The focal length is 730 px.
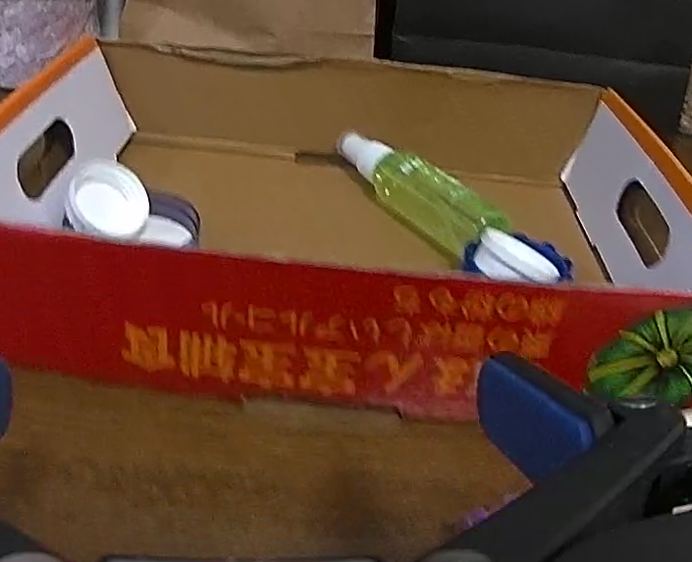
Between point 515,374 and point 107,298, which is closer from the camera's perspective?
point 515,374

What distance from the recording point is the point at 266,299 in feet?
0.80

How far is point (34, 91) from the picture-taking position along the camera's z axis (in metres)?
0.34

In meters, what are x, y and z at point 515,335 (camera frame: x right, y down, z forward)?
(0.059, 0.020, 0.251)

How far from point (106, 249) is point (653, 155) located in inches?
10.95

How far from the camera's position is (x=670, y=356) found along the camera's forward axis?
10.13 inches

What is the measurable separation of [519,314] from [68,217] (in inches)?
8.41

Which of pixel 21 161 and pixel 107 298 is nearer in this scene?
pixel 107 298

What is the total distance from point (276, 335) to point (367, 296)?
3.6 centimetres

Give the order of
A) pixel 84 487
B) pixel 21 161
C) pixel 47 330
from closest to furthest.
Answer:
1. pixel 84 487
2. pixel 47 330
3. pixel 21 161

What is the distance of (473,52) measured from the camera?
0.52 m

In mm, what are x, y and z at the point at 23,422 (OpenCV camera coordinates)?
(-116, 55, 249)

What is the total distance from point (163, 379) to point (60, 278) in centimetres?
5.6

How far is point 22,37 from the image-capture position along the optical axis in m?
0.49

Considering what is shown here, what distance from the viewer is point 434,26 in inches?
20.11

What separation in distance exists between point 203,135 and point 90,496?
0.28 m

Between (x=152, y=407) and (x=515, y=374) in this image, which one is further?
(x=152, y=407)

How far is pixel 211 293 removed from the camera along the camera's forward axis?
243mm

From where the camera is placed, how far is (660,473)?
0.09 meters

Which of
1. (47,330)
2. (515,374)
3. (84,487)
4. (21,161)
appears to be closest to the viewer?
(515,374)

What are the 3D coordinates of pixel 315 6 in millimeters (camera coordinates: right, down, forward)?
(-20, -207, 528)

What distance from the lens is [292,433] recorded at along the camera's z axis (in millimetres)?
266

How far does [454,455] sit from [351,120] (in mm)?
246
